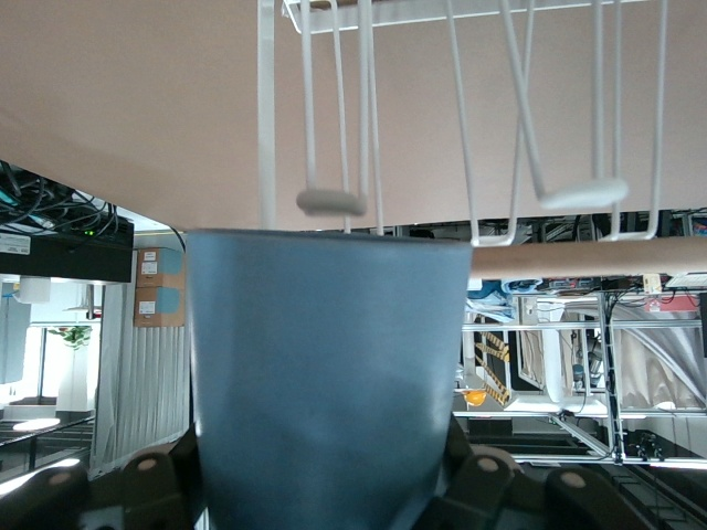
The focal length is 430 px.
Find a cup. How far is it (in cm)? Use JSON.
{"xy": [326, 377], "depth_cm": 9.0}
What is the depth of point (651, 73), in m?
0.34
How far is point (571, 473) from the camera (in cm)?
10.4
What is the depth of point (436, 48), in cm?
30.9
